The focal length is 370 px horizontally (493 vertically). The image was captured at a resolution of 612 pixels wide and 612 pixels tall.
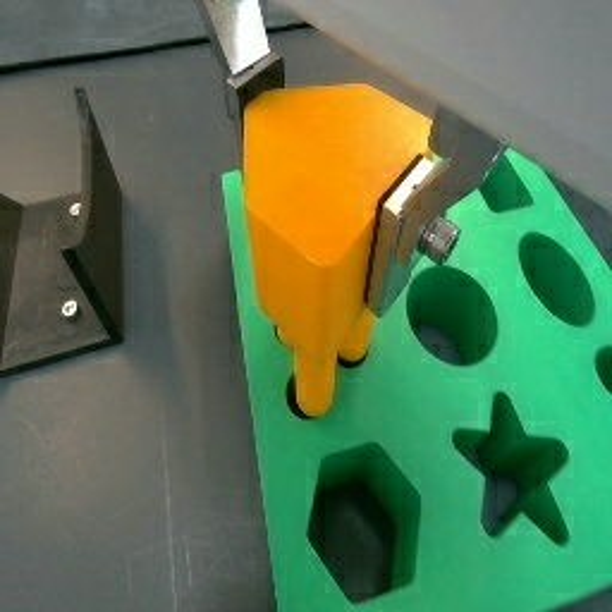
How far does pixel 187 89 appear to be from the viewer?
390 mm

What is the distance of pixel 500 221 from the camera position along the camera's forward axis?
247mm

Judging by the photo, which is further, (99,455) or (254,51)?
(99,455)

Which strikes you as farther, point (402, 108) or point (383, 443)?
point (383, 443)

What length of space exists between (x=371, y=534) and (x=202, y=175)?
0.257 metres

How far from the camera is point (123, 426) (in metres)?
0.234

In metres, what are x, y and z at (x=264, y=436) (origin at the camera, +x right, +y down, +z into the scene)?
(-0.017, 0.048, 0.182)

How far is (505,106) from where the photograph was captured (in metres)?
0.063

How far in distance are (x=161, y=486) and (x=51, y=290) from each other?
14.3 centimetres

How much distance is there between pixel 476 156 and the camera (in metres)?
0.085

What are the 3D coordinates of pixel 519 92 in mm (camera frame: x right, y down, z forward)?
(36, -26, 61)

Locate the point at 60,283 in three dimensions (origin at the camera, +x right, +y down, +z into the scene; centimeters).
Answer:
(-17.6, -1.2, 27.3)

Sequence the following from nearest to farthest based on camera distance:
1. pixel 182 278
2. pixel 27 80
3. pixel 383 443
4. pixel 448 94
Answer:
pixel 448 94 < pixel 383 443 < pixel 182 278 < pixel 27 80

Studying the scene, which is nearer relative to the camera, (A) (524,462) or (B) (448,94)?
(B) (448,94)

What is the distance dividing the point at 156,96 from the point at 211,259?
0.594ft

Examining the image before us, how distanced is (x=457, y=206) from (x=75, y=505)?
277 mm

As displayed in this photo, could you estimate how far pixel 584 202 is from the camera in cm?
32.9

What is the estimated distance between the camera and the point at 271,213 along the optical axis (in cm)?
10.5

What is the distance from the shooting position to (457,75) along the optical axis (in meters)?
0.066

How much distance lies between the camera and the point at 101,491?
0.217m

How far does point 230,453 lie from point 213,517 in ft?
0.095

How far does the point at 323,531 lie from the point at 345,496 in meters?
0.020

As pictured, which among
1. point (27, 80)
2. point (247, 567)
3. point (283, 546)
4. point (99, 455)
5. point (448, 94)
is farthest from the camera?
point (27, 80)
